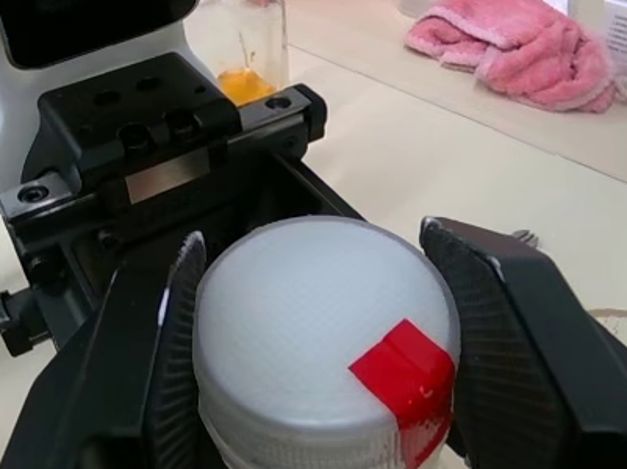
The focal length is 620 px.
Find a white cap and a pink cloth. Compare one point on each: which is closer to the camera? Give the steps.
White cap: at (308, 294), depth ≈ 8.3 cm
Pink cloth: at (493, 32), depth ≈ 49.7 cm
Comparison: 8.3 < 49.7
Answer: white cap
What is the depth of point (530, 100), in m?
0.465
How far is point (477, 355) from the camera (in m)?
0.074
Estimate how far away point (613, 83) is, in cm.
45.8
